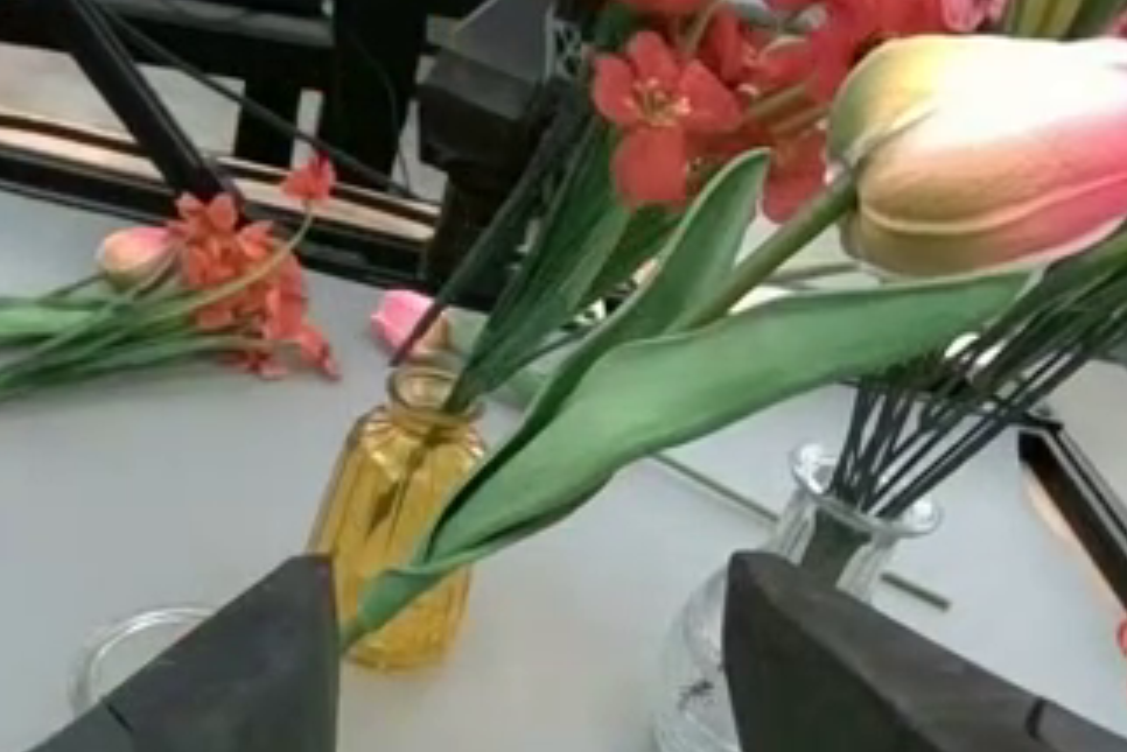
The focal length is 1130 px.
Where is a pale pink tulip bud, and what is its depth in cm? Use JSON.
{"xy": [1016, 141], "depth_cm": 13.7}
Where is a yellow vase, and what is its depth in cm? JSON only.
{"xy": [407, 459], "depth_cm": 39.7}
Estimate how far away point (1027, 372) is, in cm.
30.7
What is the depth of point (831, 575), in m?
0.377
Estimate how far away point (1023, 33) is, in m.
0.223
